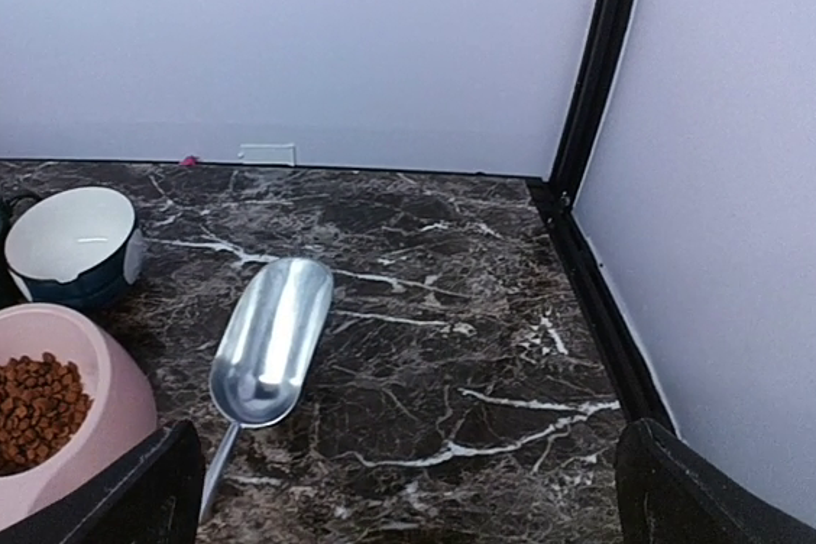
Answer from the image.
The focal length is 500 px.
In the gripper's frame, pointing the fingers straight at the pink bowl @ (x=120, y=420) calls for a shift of 16.1 cm to the left and 12.1 cm down.
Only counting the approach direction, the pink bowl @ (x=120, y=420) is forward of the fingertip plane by 9.1 cm.
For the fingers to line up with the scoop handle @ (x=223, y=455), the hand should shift 10.2 cm to the left.
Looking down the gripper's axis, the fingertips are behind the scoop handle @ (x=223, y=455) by 9.2 cm.
